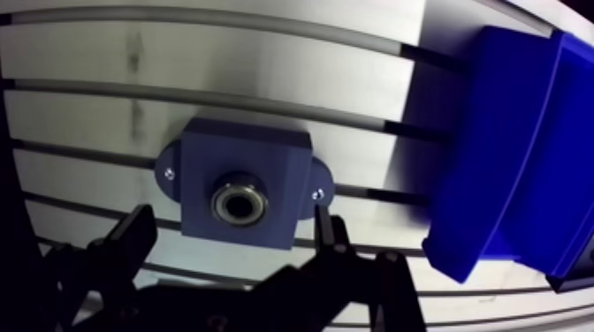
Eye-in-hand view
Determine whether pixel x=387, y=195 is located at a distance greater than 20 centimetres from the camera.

Yes

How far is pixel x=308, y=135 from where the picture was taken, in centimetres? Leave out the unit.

20.5

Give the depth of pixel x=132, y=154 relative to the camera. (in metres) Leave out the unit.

0.213

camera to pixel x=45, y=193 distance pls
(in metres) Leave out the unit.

0.227

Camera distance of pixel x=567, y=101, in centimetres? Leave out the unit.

18.5

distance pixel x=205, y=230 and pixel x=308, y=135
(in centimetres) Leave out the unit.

9.0

